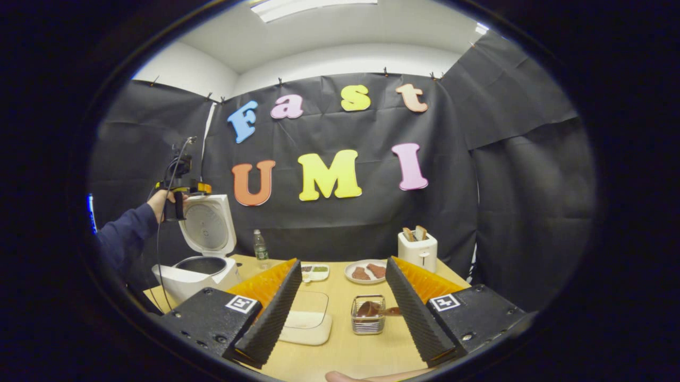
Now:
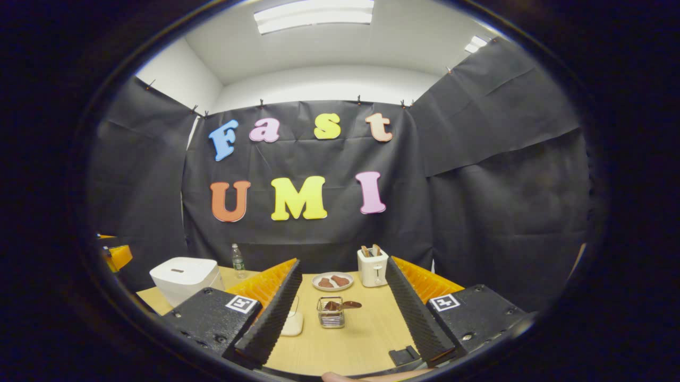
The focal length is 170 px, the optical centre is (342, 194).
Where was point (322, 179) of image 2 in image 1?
[354, 153]
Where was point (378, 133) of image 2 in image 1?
[412, 104]
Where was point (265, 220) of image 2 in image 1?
[293, 201]
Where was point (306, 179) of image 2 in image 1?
[336, 153]
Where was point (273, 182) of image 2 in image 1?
[300, 159]
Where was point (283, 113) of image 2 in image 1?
[305, 89]
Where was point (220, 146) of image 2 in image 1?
[240, 127]
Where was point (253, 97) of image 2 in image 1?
[271, 79]
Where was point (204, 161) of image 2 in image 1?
[224, 144]
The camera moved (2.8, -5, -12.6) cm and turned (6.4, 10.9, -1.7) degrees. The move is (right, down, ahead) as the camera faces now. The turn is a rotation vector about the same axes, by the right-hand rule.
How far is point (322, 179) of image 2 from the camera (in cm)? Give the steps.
Match in image 1: (354, 153)
Lens distortion: too large to triangulate
Estimated depth ≈ 112.1 cm
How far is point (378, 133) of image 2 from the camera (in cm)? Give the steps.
Match in image 1: (412, 104)
Lens distortion: too large to triangulate
Estimated depth ≈ 120.6 cm
